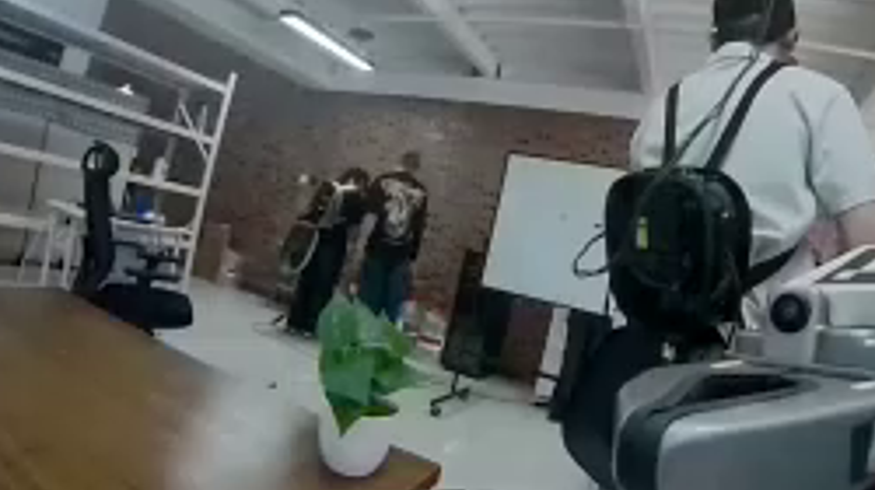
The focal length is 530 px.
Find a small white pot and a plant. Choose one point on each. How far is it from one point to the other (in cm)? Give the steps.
Small white pot: pixel (355, 453), depth: about 61.0 cm
Plant: pixel (362, 351), depth: about 56.7 cm
Gap in the image plane: about 13.7 cm
Depth gap = 61.0 - 56.7 = 4.3 cm
Distance = sqrt(gap in the image plane^2 + depth gap^2) = sqrt(13.7^2 + 4.3^2) = 14.4 cm
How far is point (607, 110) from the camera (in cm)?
442.0
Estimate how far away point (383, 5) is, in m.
4.244
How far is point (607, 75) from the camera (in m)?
4.554
